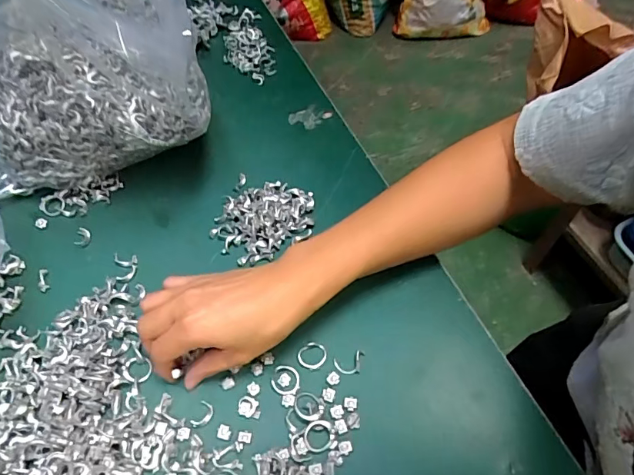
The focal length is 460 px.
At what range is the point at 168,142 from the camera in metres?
0.398

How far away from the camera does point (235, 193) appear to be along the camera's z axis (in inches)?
17.40

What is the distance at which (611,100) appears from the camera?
281 mm

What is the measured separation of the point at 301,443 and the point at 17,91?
375 millimetres

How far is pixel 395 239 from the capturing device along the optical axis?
1.109ft

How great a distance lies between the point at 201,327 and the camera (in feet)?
0.966

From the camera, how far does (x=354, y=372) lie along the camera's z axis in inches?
13.57

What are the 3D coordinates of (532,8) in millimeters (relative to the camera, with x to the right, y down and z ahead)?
(812, -867, 1817)

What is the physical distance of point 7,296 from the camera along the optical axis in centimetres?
38.1

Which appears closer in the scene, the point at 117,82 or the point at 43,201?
the point at 117,82

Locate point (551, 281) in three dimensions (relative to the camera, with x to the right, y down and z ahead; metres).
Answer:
(0.565, 0.108, 1.148)

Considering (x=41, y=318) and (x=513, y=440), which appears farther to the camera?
(x=41, y=318)

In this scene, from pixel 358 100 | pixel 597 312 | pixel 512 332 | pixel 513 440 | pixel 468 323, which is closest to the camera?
pixel 513 440

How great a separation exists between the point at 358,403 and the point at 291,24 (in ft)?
5.736

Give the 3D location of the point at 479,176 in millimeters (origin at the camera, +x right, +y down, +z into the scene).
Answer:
(121, -45, 353)

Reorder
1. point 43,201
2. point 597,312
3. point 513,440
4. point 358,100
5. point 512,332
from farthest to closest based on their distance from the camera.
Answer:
point 358,100
point 512,332
point 597,312
point 43,201
point 513,440

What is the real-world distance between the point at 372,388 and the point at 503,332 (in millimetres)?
906

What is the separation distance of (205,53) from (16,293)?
1.128ft

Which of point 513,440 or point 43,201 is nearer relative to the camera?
point 513,440

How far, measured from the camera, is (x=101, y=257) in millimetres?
410

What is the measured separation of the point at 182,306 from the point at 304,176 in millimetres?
195

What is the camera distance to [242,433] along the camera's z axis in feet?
1.052

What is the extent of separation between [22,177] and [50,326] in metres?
0.156
